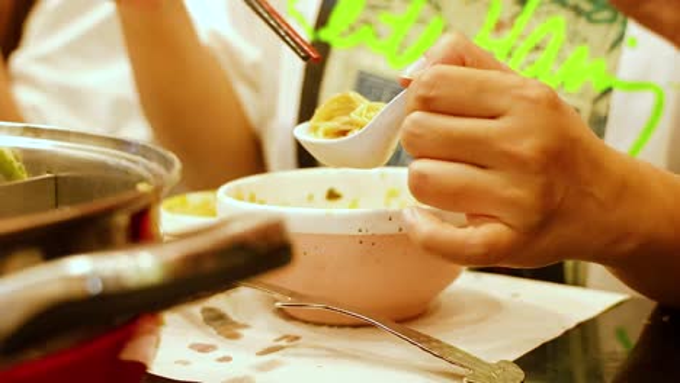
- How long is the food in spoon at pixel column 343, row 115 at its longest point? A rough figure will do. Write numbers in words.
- Forty-six millimetres
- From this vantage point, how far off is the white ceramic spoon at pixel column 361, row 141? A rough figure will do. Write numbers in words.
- Seven hundred seventy-nine millimetres
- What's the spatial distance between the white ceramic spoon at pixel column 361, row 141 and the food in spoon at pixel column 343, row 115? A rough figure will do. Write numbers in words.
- Fifty-four millimetres
